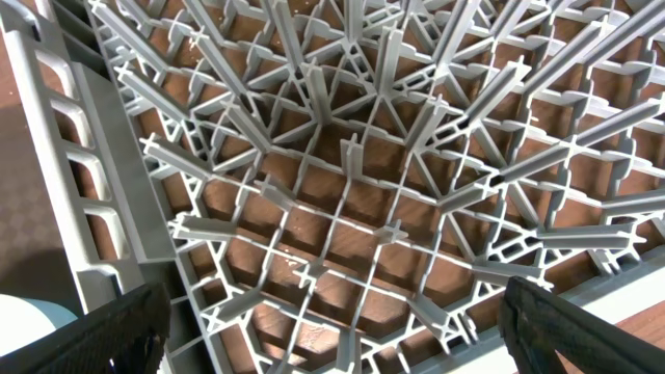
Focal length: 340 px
> What's the camera's distance to the surface at x=370, y=124? Tell me briefly.
10.3 inches or so.
> Does the surface at x=277, y=165 lie farther from the camera than the surface at x=133, y=264?
yes
> For this image, determine the depth of the surface at x=581, y=99. Answer in a sentence.
I'd say 10.1 inches.
> How much distance separates the camera from the surface at x=623, y=80? Tell me briefly.
Maybe 10.7 inches.
> If you measured straight from the surface at x=277, y=165 to the surface at x=516, y=68 with a ruler, what would you get? Tell me briefly.
7.2 inches
> How far from the camera would you say the surface at x=516, y=68 is? Answer in a sentence.
It's about 7.4 inches away.
